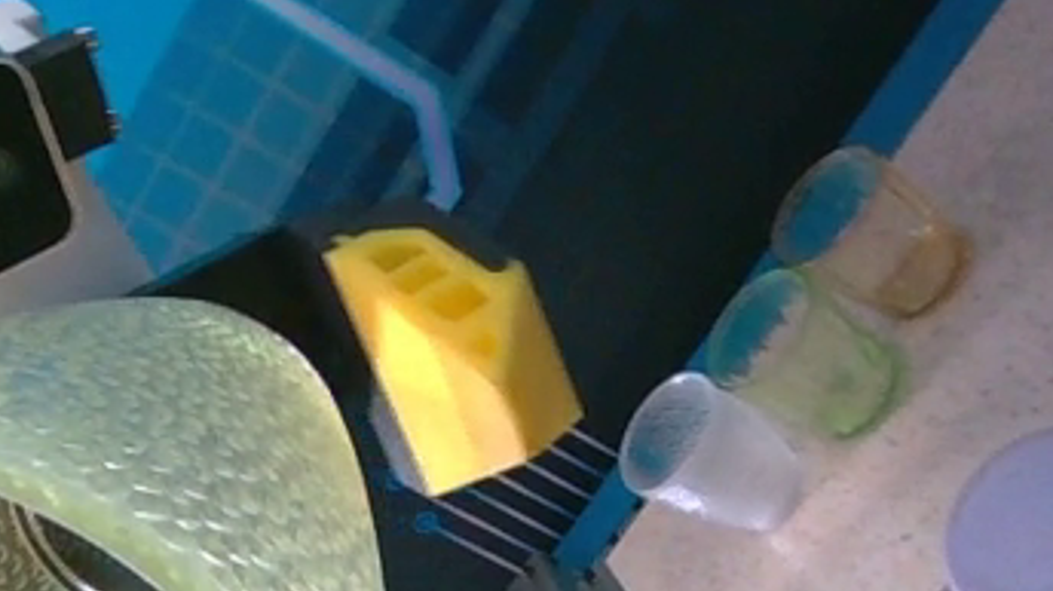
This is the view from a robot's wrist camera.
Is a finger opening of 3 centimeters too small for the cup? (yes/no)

yes

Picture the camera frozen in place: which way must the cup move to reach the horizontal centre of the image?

left

